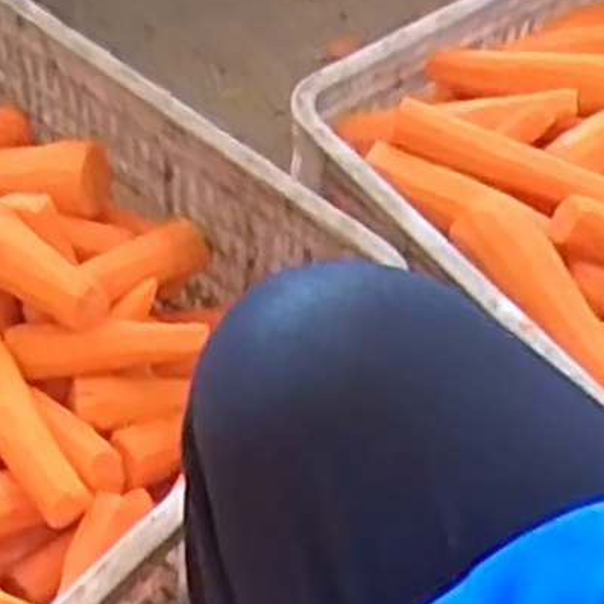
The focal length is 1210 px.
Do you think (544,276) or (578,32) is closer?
(544,276)

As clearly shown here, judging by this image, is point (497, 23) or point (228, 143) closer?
point (228, 143)

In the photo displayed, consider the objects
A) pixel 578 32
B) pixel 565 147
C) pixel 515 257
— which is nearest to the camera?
pixel 515 257

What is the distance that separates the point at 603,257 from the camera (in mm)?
779

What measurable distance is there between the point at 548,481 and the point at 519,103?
0.47 m

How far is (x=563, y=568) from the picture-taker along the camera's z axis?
35.6cm

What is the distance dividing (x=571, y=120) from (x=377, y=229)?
19.3cm

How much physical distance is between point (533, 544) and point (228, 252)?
0.53 meters

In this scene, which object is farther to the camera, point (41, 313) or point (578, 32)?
point (578, 32)

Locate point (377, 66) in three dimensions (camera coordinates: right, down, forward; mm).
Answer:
(55, -174, 888)

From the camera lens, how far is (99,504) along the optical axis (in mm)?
753

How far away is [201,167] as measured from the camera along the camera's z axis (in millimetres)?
836

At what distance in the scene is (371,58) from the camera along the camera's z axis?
884 mm

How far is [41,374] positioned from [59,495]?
4.17 inches

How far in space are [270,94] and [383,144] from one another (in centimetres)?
48.5

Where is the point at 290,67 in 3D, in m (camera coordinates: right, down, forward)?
(-0.012, -0.260, 1.326)

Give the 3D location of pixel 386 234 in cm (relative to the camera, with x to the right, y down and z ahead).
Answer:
(5.3, -4.3, 77.7)

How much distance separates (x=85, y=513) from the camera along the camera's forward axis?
74.8cm

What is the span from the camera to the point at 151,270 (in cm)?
85.2

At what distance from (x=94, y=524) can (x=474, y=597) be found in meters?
0.43

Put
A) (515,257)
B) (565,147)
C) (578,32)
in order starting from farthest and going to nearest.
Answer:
(578,32), (565,147), (515,257)

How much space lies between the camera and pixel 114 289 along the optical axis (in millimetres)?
823

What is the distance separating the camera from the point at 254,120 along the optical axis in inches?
50.23
